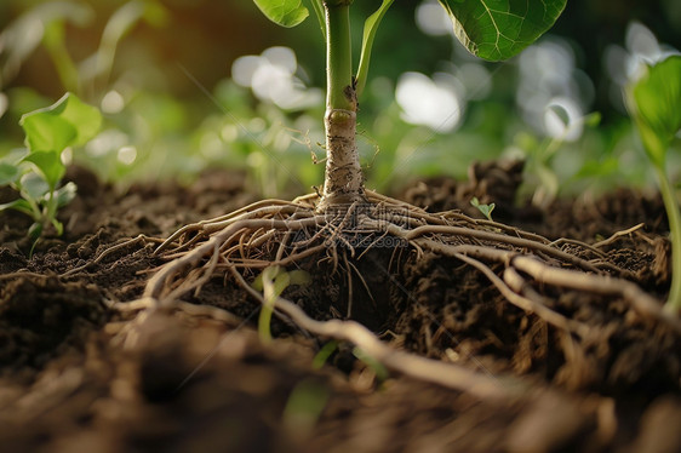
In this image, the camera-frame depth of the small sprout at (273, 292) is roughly 17 inches.
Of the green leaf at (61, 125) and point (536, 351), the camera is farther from the green leaf at (61, 125).
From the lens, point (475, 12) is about 20 inches away.
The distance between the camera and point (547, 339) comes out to 16 inches.
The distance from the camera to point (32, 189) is 22 inches.
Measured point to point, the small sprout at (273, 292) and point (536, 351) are 5 inches apart.
